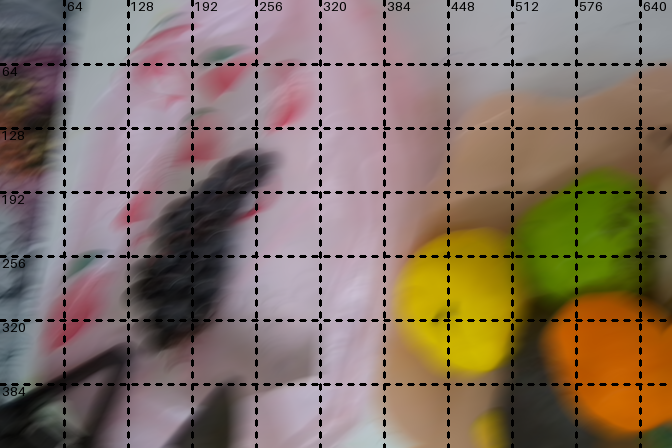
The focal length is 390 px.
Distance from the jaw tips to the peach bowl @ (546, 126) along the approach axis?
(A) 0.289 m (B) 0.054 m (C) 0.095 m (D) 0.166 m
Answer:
D
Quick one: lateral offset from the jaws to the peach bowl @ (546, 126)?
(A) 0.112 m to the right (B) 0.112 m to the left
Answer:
A
